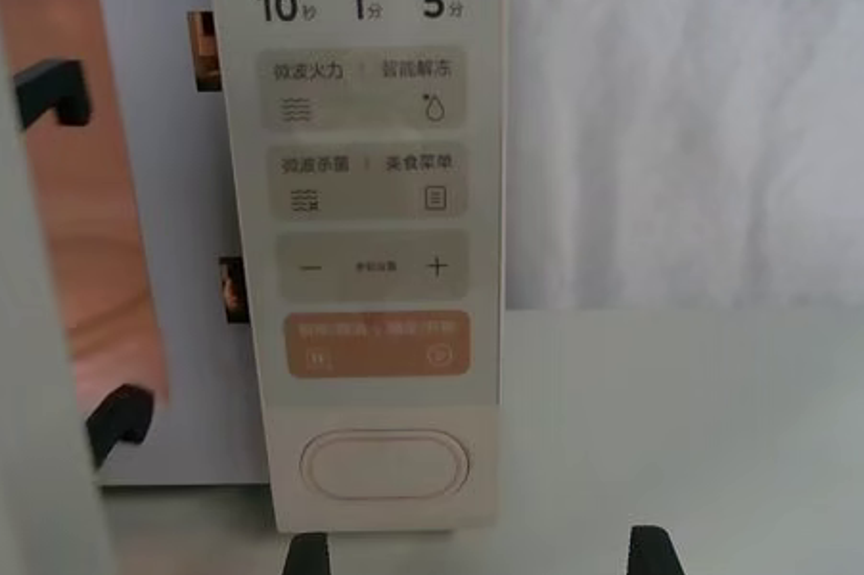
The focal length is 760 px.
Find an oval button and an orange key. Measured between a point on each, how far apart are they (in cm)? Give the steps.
Oval button: pixel (386, 468), depth ≈ 26.2 cm
Orange key: pixel (378, 345), depth ≈ 24.4 cm
Difference in the image plane ≈ 4.4 cm
Depth difference = 26.2 - 24.4 = 1.8 cm
Distance = √(difference in the image plane² + depth difference²) = √(4.4² + 1.8²) = 4.8 cm
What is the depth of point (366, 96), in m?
0.21
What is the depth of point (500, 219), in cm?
23.0
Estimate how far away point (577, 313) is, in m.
0.47
